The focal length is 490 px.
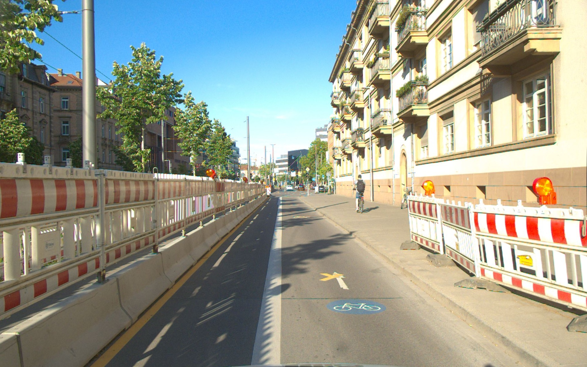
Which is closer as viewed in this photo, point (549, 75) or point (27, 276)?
point (27, 276)

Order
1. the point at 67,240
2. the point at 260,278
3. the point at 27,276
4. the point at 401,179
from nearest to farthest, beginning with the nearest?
the point at 27,276
the point at 67,240
the point at 260,278
the point at 401,179

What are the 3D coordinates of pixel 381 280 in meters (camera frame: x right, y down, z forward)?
(1.28, 1.47, 7.64)

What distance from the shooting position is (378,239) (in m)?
12.4

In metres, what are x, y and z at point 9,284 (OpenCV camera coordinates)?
(-1.89, 0.65, 3.23)

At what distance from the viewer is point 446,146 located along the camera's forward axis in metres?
21.2

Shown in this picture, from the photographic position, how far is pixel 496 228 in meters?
6.53

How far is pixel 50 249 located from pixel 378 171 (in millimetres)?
32690

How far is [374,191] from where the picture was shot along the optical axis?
37304mm

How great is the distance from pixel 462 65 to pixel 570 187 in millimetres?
7992

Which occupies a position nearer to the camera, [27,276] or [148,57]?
[27,276]

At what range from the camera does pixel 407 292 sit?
6.92 m

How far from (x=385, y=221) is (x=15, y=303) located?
49.6ft

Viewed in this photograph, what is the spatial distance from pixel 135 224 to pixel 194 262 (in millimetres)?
3086

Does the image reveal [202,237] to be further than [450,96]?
No

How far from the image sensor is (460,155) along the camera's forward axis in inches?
740

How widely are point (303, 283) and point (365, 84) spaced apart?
34.6 metres

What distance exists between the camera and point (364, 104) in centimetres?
4103

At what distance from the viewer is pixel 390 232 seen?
45.1ft

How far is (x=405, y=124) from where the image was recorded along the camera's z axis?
27.3 meters

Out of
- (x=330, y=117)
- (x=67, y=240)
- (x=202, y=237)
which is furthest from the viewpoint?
(x=330, y=117)

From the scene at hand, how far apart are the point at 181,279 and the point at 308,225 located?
33.2 ft

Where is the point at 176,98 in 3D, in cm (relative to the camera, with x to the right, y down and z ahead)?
(-431, -276, 1754)
